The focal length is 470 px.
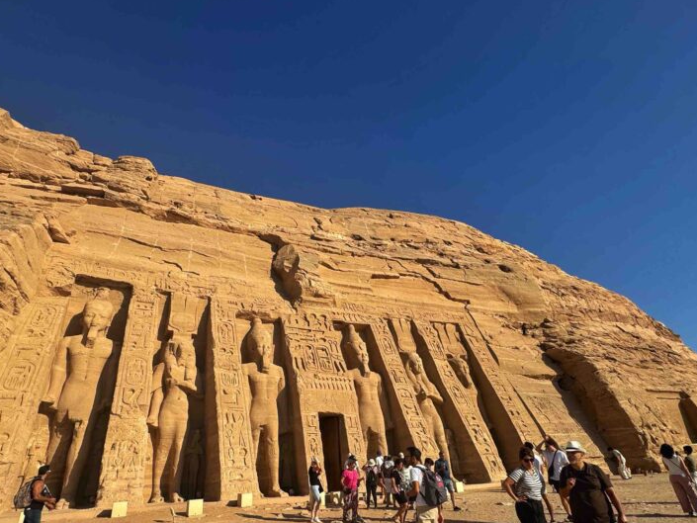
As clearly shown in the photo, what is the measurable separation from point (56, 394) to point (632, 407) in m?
20.3

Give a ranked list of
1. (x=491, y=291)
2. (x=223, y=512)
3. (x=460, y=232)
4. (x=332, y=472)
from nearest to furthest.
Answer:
(x=223, y=512)
(x=332, y=472)
(x=491, y=291)
(x=460, y=232)

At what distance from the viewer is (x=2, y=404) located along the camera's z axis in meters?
11.0

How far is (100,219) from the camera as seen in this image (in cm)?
1730

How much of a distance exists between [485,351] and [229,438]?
1181cm

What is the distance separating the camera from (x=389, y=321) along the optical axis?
19.5m

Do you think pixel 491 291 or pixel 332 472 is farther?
pixel 491 291

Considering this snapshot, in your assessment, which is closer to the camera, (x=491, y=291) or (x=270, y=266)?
(x=270, y=266)

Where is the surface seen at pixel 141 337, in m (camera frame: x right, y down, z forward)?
(-6.39, 2.39, 14.15)

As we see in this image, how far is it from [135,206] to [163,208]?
1.02 m

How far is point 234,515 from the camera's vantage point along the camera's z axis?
925 cm

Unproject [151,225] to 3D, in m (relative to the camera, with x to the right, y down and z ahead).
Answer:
(-7.71, -1.32, 18.31)

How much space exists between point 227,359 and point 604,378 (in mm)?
15352

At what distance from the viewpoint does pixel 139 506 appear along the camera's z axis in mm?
10351

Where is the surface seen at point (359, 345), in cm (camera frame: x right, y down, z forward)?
(41, 328, 1769)

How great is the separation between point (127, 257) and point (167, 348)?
445 centimetres

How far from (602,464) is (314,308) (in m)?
12.3

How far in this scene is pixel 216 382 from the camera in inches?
545

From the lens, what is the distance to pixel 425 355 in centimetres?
1879

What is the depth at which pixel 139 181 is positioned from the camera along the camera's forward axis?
1994 centimetres

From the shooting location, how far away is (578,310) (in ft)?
82.5

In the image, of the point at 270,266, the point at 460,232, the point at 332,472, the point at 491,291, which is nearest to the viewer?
the point at 332,472

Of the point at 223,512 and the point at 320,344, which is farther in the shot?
the point at 320,344
